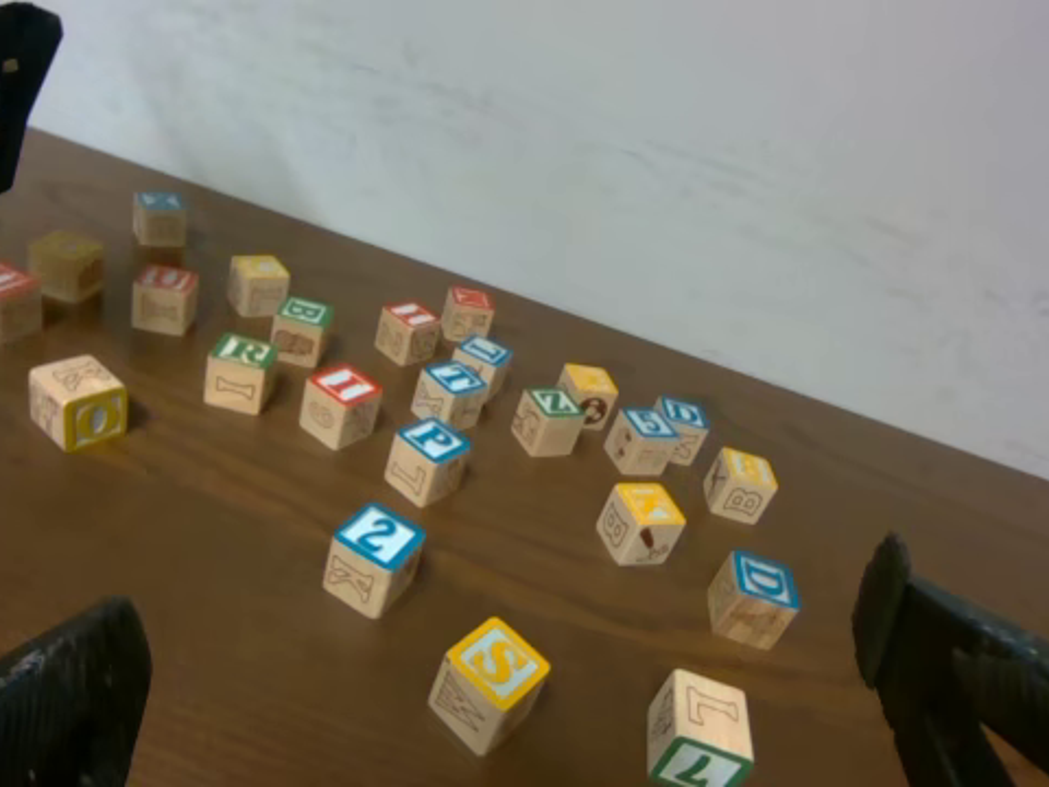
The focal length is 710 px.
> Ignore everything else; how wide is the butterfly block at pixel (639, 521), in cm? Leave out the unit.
5
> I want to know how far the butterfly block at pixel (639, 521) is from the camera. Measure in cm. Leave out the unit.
35
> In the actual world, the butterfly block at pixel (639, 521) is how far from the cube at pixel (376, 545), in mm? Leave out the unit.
137
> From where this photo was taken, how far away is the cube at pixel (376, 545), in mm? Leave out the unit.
288
